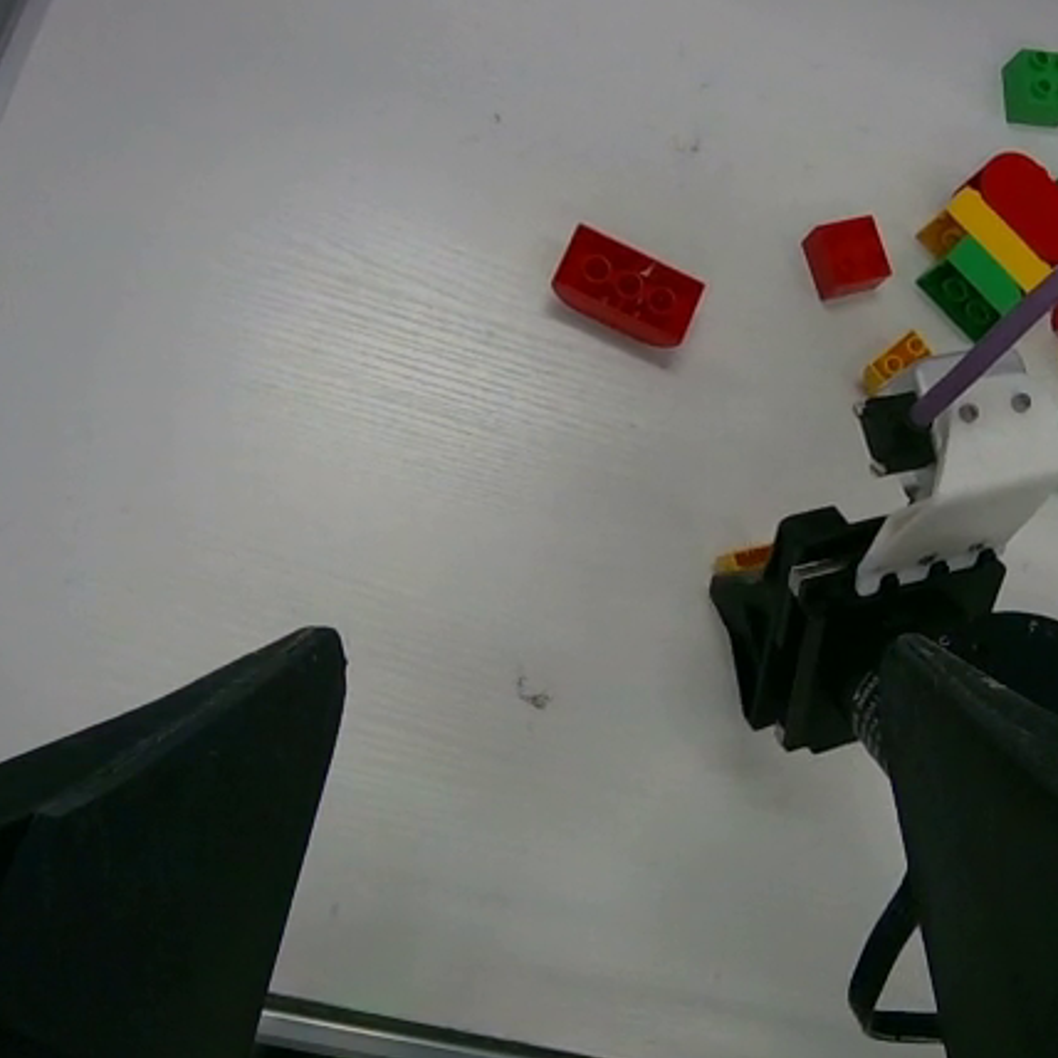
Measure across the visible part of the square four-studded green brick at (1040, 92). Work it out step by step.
Physical size ≈ 3.7 cm
Endpoints: (1040, 50), (1040, 124)
Size in the image = 124 − 50 = 74 px
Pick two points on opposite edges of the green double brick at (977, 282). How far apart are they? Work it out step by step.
Physical size ≈ 3.6 cm
Endpoints: (943, 313), (998, 263)
Size in the image = √((998 − 943)² + (313 − 263)²) = 74 px
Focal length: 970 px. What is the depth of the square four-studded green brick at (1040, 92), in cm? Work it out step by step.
Depth = focal length × physical size / size in the image = 970 × 3.7 / 74 = 48.5 cm
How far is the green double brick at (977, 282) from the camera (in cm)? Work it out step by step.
Depth = focal length × physical size / size in the image = 970 × 3.6 / 74 = 47.2 cm
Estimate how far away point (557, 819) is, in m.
0.41
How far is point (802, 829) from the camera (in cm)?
43.6
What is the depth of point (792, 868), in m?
0.43
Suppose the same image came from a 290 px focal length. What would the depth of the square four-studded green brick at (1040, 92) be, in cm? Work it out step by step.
Depth = focal length × physical size / size in the image = 290 × 3.7 / 74 = 14.5 cm
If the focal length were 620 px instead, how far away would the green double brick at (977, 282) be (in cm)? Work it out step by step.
Depth = focal length × physical size / size in the image = 620 × 3.6 / 74 = 30.2 cm
